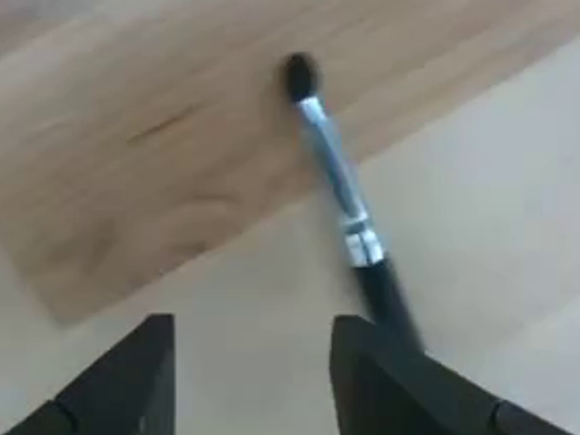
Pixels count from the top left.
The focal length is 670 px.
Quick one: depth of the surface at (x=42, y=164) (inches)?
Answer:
Depth: 4.1 in.
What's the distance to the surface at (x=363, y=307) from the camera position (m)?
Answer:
Somewhere near 0.123 m.
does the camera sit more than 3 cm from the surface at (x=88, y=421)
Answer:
Yes.
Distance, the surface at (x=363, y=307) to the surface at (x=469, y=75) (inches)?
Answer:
They're about 1.7 in apart.
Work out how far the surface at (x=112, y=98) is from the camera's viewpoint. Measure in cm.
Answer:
It's about 10.4 cm away.
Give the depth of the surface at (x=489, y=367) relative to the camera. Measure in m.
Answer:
The depth is 0.132 m.
